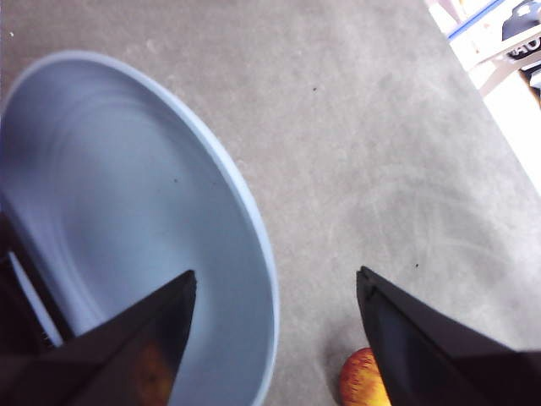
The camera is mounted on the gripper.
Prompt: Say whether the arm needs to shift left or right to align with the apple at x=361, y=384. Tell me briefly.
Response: Right for the apple at x=361, y=384.

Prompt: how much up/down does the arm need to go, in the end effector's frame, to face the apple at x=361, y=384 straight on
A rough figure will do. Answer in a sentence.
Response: I'd say 19cm down.

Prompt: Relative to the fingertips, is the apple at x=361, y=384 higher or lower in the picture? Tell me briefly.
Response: The apple at x=361, y=384 is lower in the picture.

